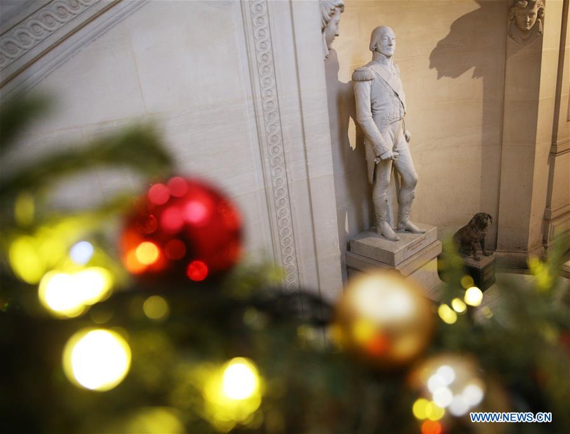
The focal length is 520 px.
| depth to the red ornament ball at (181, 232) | 411 mm |
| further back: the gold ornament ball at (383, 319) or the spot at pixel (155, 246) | the spot at pixel (155, 246) |
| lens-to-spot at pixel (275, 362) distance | 341 mm |
